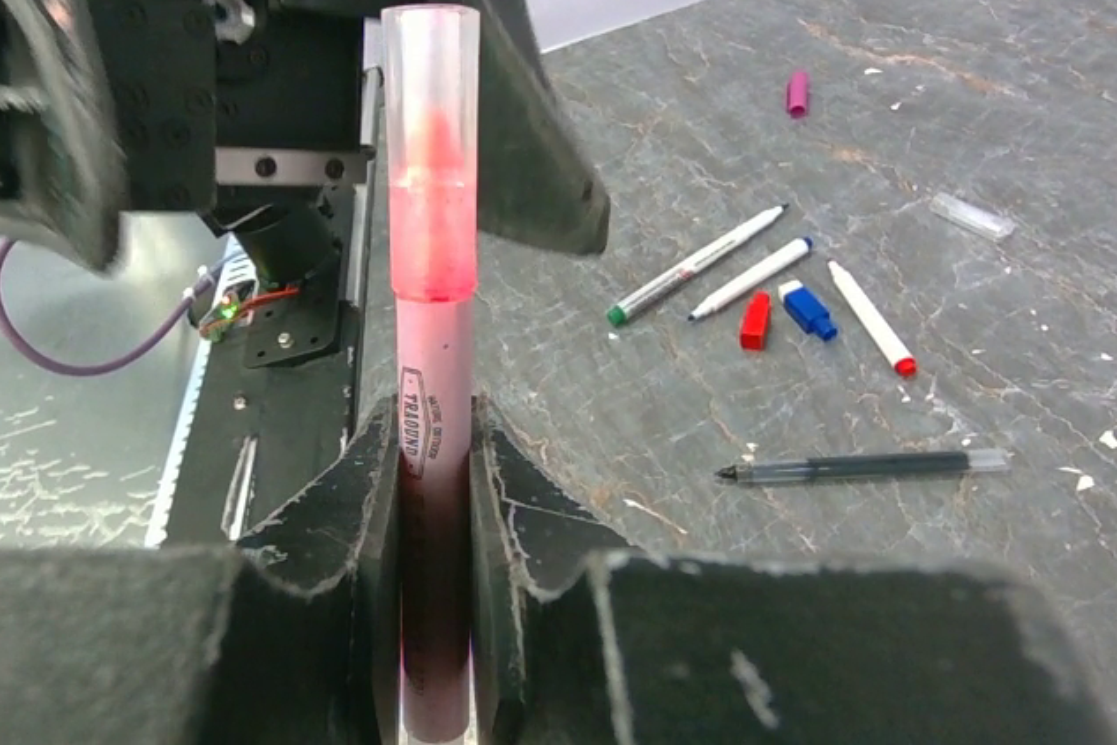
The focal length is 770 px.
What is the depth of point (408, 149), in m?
0.103
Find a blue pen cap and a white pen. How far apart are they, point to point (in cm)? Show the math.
Blue pen cap: at (805, 309), depth ≈ 39.9 cm
White pen: at (794, 251), depth ≈ 43.4 cm
Offset across the image ≈ 3.5 cm
Depth offset = 43.4 - 39.9 = 3.5 cm
Straight-line distance = √(offset across the image² + depth offset²) = √(3.5² + 3.5²) = 4.9 cm
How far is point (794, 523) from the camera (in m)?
0.337
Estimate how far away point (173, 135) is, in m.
0.180
